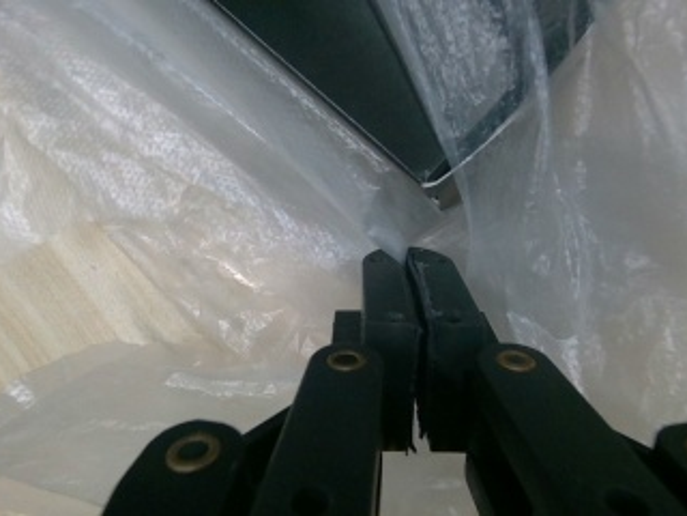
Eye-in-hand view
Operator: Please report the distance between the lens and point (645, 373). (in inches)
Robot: Roughly 4.0 in from the viewpoint.
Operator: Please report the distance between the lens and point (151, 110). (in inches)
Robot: Roughly 5.1 in from the viewpoint.
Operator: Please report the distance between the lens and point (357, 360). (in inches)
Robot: Roughly 2.9 in from the viewpoint.
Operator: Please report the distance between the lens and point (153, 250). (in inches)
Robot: Roughly 5.3 in from the viewpoint.
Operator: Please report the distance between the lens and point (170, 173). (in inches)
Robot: Roughly 5.0 in from the viewpoint.
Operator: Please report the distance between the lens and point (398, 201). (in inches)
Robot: Roughly 4.7 in from the viewpoint.
